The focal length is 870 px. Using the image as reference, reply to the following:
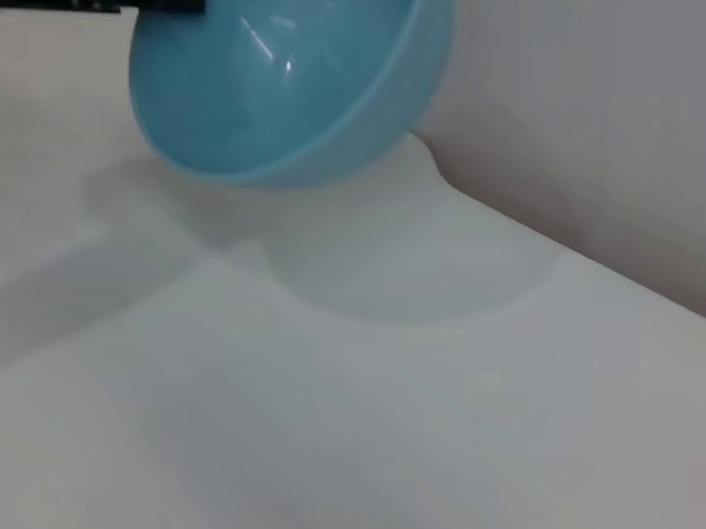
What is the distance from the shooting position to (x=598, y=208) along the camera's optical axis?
1.512 ft

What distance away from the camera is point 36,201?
0.522 m

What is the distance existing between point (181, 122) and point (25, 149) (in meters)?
0.216

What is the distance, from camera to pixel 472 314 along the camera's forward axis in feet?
1.395

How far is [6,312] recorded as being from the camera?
1.483 feet

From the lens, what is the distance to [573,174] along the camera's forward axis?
0.460 meters

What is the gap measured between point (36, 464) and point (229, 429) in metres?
0.084

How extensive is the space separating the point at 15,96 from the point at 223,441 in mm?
359

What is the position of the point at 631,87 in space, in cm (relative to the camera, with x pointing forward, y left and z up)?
(40.1, -12.5, 8.0)

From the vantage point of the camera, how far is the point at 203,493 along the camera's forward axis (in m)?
0.361

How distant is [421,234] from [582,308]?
95 millimetres

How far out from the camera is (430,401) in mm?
388

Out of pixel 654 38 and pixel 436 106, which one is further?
pixel 436 106

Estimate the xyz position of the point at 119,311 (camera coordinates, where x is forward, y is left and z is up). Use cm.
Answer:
(44.6, 12.0, -2.4)

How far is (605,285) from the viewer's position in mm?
433

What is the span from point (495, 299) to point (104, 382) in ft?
0.628

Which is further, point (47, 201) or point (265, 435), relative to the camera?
point (47, 201)

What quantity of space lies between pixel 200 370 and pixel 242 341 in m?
0.025

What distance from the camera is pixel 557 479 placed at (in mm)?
354

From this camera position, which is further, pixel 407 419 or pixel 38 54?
pixel 38 54

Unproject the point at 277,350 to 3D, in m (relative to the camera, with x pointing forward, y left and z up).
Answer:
(0.418, 0.036, -0.041)
